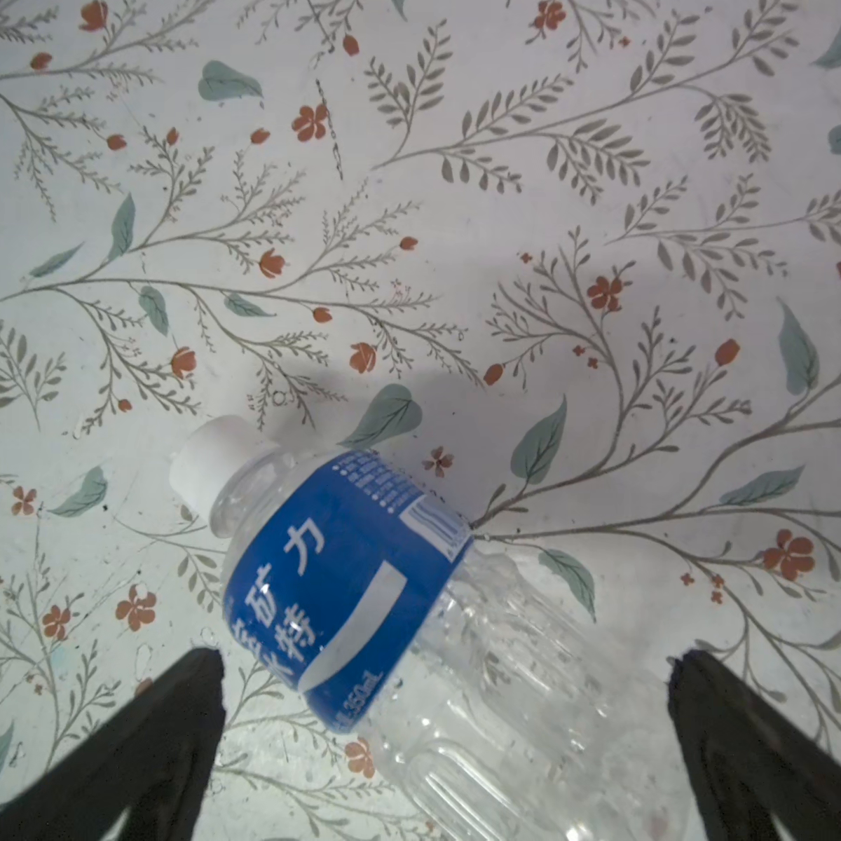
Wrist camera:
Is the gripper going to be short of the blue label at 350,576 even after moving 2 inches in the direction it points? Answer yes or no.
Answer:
No
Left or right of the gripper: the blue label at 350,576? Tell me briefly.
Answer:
To grasp the blue label at 350,576, the jaws have to slide left.
